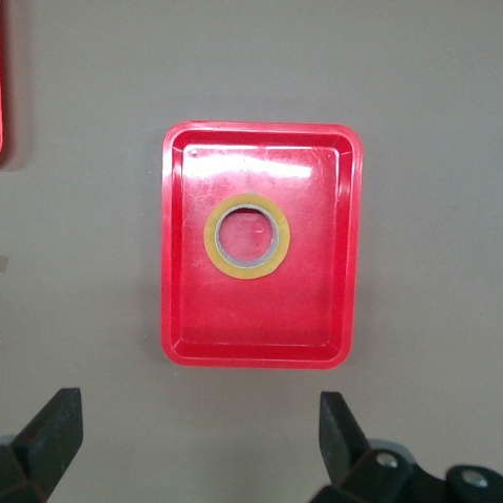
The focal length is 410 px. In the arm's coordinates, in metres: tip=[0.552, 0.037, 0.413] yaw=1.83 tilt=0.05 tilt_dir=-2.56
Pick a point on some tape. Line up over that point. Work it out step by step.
Tape: pixel (246, 236)
Going straight down, the gripper lands at: (225, 273)
Error right in the picture ≈ 0.032 m
Error up in the picture ≈ 0.053 m
Picture right, in the arm's axes = (cos(yaw), sin(yaw)) = (cos(1.83), sin(1.83)) = (-0.256, 0.967)
Picture up, in the arm's axes = (-sin(yaw), cos(yaw)) = (-0.967, -0.256)
Move = error right × picture right + error up × picture up = 0.032 × (-0.256, 0.967) + 0.053 × (-0.967, -0.256) = (-0.059, 0.017) m
Target = tip + move = (0.552, 0.037) + (-0.059, 0.017) = (0.493, 0.054) m
Distance to move = √((-0.059)² + 0.017²) = 0.061 m
Lined up before the move (within 0.02 m)? 0.061 ≥ 0.02, so no
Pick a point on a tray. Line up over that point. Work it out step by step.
Tray: pixel (208, 314)
Going straight down, the gripper lands at: (225, 273)
Error right in the picture ≈ -0.026 m
Error up in the picture ≈ -0.060 m
Picture right, in the arm's axes = (cos(yaw), sin(yaw)) = (cos(1.83), sin(1.83)) = (-0.256, 0.967)
Picture up, in the arm's axes = (-sin(yaw), cos(yaw)) = (-0.967, -0.256)
Move = error right × picture right + error up × picture up = -0.026 × (-0.256, 0.967) + (-0.060) × (-0.967, -0.256) = (0.065, -0.010) m
Target = tip + move = (0.552, 0.037) + (0.065, -0.010) = (0.617, 0.027) m
Distance to move = √(0.065² + (-0.010)²) = 0.066 m
Lined up before the move (within 0.02 m)? 0.066 ≥ 0.02, so no
